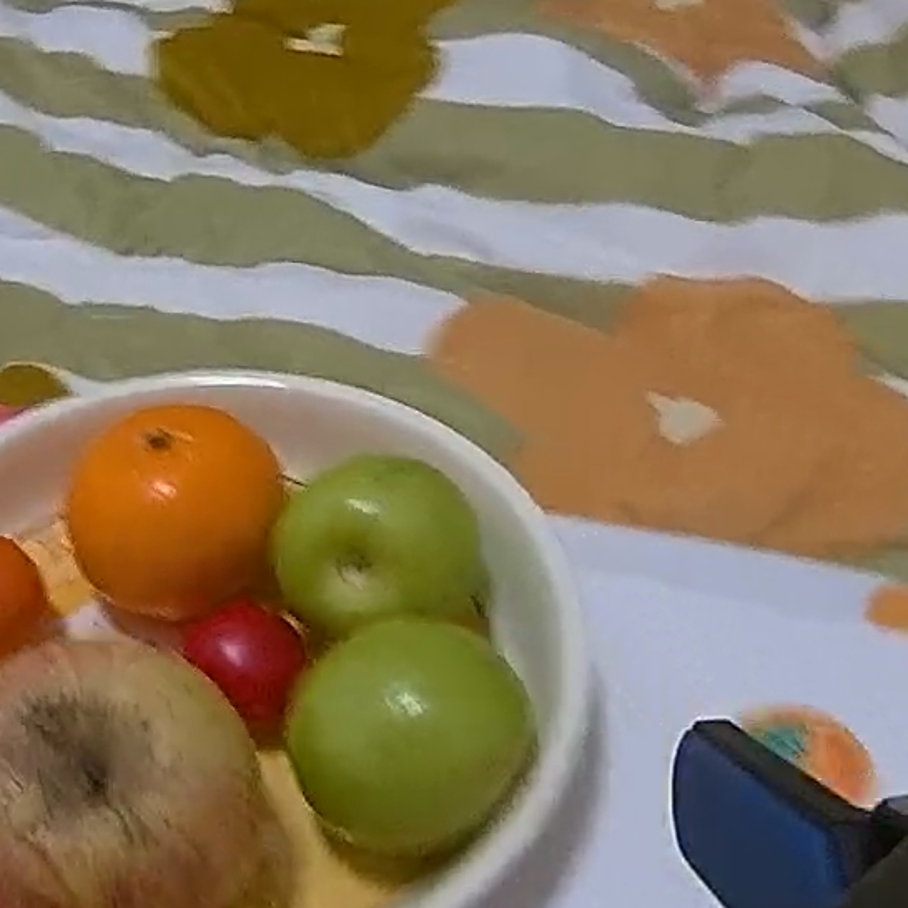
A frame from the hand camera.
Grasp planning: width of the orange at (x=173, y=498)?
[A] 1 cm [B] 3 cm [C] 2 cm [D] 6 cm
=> [D] 6 cm
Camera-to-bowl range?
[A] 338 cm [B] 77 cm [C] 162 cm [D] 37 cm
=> [D] 37 cm
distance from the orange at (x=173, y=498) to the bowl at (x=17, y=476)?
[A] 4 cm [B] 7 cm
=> [B] 7 cm
